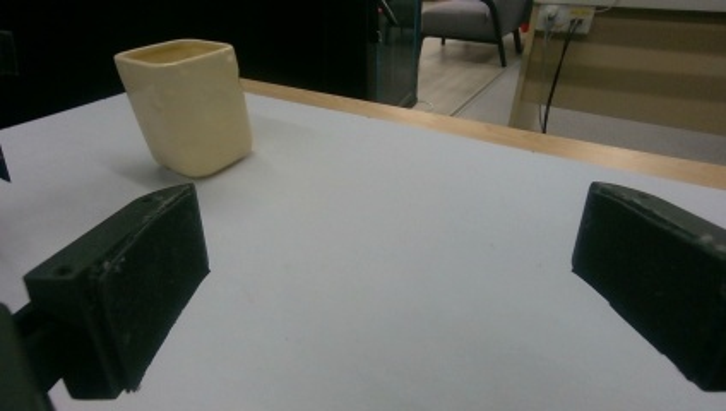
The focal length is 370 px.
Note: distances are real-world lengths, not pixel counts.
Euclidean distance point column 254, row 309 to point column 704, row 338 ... 0.216 meters.
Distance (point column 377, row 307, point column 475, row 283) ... 0.067 meters.
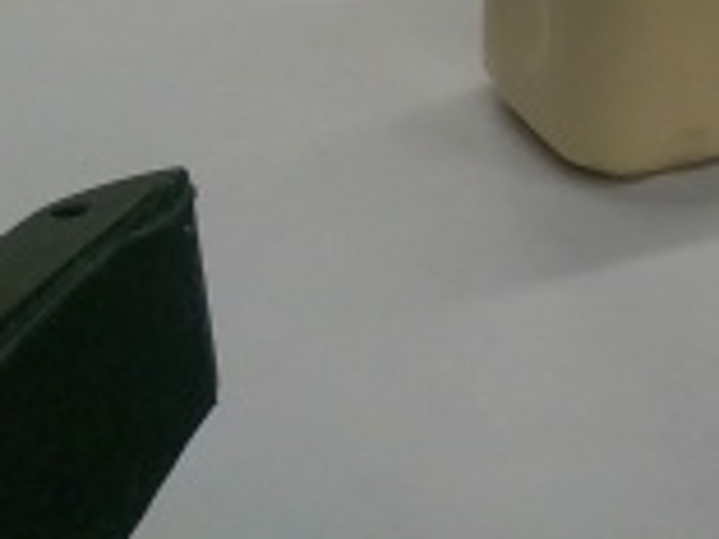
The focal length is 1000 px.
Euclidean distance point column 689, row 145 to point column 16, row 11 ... 0.255 meters.
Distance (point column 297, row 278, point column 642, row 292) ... 0.089 meters.
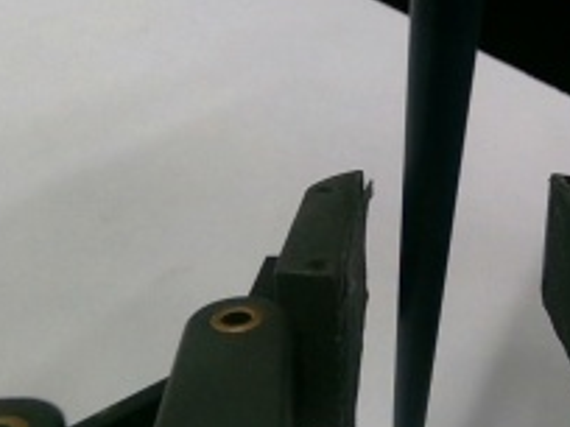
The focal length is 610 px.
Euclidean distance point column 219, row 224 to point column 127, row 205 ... 0.034 meters.
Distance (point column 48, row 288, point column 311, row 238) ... 0.142 meters.
